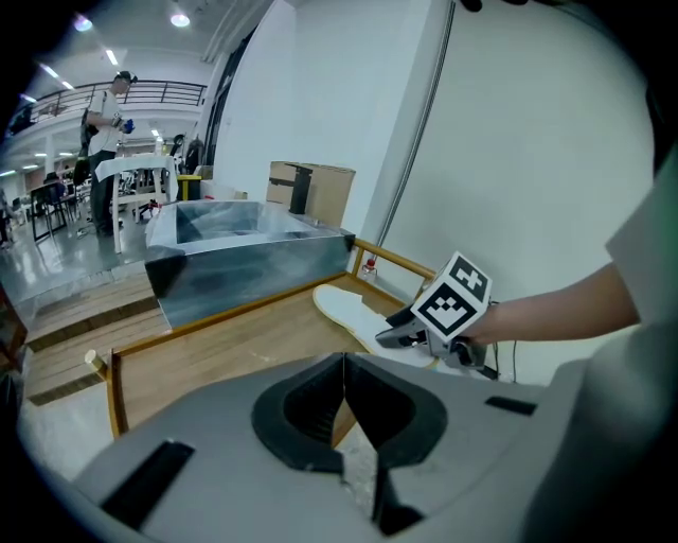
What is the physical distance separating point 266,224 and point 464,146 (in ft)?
2.79

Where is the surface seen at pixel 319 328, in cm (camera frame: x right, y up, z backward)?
(-4.6, -12.4, -33.7)

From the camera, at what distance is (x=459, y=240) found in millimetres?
508

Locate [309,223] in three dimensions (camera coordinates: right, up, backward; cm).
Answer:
(-10.3, 16.4, -51.7)

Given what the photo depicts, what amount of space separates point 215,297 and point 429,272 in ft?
1.69

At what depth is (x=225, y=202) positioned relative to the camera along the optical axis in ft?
1.79

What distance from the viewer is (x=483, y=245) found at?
457 millimetres

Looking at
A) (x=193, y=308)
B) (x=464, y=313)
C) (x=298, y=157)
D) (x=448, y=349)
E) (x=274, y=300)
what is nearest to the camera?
(x=464, y=313)

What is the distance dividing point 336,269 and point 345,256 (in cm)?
5.8

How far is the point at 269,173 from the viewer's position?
32.97 inches

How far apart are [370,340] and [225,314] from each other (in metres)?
0.30

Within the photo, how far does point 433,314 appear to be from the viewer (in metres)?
0.17

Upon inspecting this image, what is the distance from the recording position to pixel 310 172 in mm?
536

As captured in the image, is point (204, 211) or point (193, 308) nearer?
point (193, 308)

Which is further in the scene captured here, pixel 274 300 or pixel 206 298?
pixel 274 300

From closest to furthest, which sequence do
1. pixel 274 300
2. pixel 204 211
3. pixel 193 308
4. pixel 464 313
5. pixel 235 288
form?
pixel 464 313 → pixel 193 308 → pixel 235 288 → pixel 274 300 → pixel 204 211

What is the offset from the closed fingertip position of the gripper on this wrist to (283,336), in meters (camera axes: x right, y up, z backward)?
(-0.121, -0.074, -0.182)

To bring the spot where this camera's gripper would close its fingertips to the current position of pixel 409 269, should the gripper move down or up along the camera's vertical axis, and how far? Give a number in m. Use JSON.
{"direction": "up", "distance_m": 0.059}

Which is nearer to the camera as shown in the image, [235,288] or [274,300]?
[235,288]

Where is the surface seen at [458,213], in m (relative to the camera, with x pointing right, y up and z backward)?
(0.429, 0.213, -0.487)

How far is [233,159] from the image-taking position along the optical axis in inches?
46.36

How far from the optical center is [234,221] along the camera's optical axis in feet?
2.00

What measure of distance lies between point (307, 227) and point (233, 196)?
3.992 feet

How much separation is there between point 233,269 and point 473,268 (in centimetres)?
37.0

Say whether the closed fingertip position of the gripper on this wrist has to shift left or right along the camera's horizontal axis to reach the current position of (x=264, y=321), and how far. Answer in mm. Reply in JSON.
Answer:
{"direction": "left", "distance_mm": 168}

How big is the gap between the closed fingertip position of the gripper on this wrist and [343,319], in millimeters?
252

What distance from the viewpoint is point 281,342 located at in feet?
0.92
